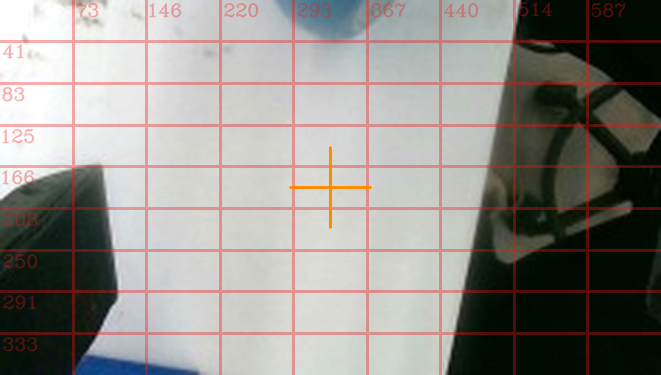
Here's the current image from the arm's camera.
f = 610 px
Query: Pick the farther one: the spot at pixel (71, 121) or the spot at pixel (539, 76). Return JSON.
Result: {"answer": "spot at pixel (539, 76)"}
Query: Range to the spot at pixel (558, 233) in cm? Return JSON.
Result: {"answer_cm": 106.7}
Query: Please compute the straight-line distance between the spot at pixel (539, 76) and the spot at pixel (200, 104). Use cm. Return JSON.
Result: {"answer_cm": 97.4}
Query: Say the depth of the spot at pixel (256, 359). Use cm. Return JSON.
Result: {"answer_cm": 35.3}
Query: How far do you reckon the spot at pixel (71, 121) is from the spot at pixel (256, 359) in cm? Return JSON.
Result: {"answer_cm": 17.0}
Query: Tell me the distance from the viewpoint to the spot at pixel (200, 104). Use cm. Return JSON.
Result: {"answer_cm": 33.8}
